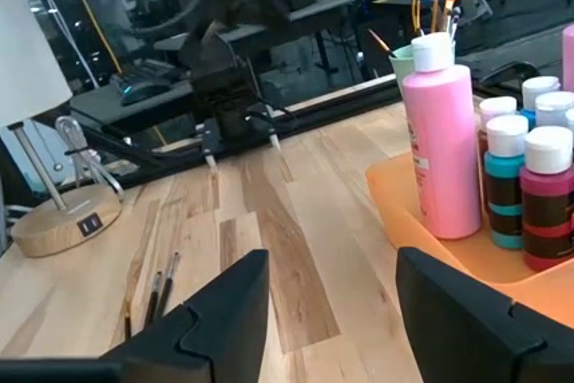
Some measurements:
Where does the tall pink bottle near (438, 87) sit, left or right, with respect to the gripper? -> right
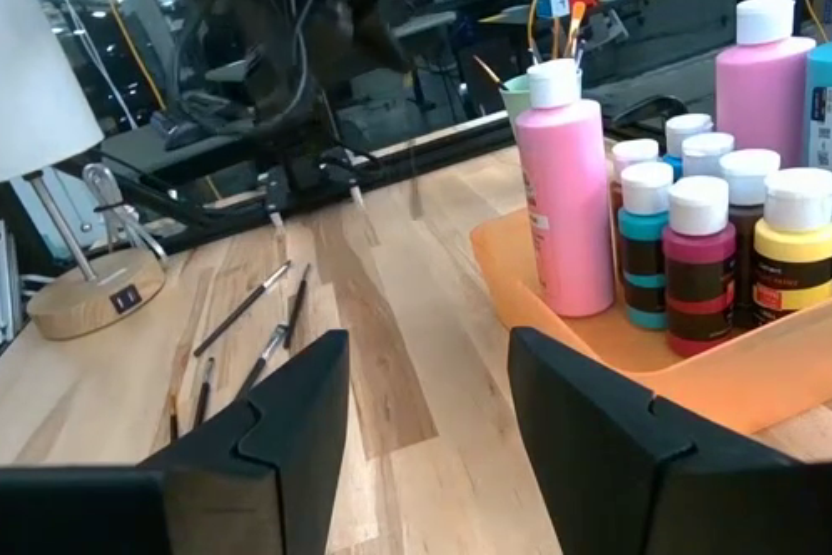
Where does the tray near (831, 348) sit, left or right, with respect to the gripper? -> right
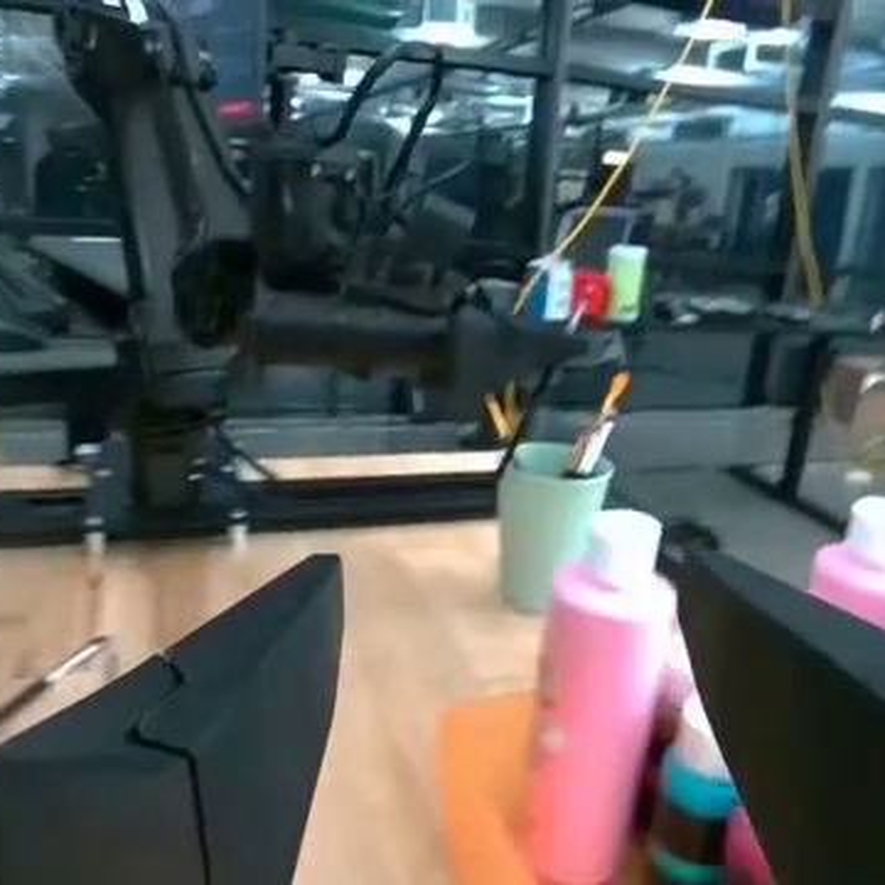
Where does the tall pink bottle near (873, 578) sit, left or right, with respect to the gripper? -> right
